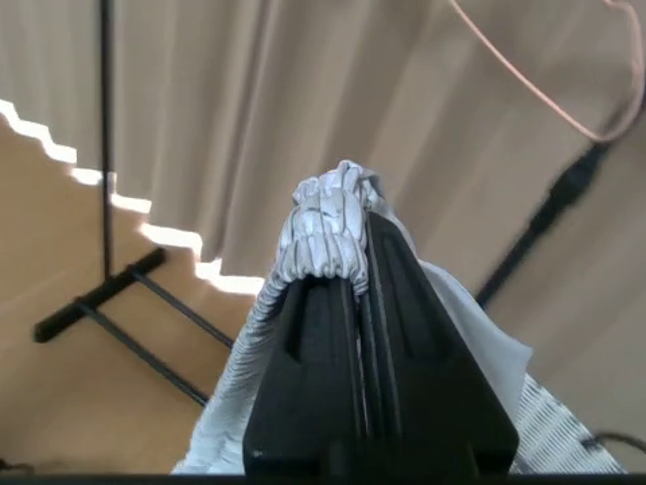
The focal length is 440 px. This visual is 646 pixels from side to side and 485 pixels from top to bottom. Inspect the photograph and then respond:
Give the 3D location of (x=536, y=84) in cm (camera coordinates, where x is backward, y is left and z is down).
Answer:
(-66.4, -32.3, -23.9)

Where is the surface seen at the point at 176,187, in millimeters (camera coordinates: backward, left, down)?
(-1103, 367, -137)

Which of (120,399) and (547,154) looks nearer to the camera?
(547,154)

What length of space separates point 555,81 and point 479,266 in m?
0.359

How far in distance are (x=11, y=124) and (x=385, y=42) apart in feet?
3.913

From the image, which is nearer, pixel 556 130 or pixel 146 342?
pixel 556 130

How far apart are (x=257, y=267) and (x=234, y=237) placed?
0.107 meters

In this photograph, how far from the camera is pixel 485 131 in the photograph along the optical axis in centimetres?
71.9

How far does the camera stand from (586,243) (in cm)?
76.0

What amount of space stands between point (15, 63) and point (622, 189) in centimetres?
139.4

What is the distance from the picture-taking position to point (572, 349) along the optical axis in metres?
0.890

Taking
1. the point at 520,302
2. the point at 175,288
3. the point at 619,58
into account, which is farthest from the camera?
the point at 175,288

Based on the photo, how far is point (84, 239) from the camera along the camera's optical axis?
3.809ft

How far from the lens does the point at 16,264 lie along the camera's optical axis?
41.63 inches

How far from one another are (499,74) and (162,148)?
0.754 metres

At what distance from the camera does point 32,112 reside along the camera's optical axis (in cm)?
120.4

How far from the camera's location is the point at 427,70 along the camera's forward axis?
0.715 metres

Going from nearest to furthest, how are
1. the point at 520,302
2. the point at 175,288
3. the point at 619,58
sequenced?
1. the point at 619,58
2. the point at 520,302
3. the point at 175,288

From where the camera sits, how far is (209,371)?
0.998m

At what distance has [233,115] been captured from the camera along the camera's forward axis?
36.57 inches

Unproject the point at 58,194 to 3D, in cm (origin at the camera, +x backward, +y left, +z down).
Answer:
(-124.2, 75.5, -13.6)

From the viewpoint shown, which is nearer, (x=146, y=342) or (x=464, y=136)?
(x=464, y=136)

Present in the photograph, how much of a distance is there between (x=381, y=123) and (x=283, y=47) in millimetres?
220
